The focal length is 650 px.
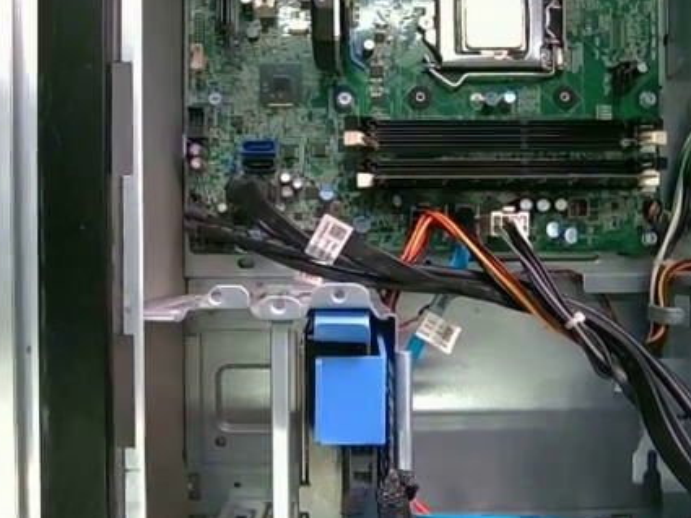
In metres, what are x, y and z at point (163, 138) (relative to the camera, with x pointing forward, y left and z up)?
(0.280, 0.080, 0.052)

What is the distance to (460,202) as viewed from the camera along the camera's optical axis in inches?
12.73

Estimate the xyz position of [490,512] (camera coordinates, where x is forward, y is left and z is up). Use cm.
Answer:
(34.5, -7.8, -13.7)

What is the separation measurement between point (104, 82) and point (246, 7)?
0.17 m

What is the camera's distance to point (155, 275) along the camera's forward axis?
26.3 centimetres

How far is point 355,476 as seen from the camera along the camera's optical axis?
19.4 cm

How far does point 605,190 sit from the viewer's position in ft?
1.09

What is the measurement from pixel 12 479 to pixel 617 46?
39.5cm

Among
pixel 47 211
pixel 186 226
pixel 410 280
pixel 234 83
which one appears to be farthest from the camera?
pixel 234 83

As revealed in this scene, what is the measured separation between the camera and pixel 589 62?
0.33 m

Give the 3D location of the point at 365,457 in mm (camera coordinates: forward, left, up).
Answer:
(193, -6, -60)

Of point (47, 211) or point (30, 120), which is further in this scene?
point (30, 120)

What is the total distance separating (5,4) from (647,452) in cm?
39.6

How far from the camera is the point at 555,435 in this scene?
1.139 feet

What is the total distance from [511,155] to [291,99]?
0.12 meters

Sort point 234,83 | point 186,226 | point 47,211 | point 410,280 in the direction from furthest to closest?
point 234,83
point 186,226
point 410,280
point 47,211

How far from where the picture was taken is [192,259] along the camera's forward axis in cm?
33.2

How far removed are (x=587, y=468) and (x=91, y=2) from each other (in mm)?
322

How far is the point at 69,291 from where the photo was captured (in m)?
0.17

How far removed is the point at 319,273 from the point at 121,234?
0.356 feet

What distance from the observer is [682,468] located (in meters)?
0.23

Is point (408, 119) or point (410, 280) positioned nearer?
point (410, 280)

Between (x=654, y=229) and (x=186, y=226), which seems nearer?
(x=186, y=226)
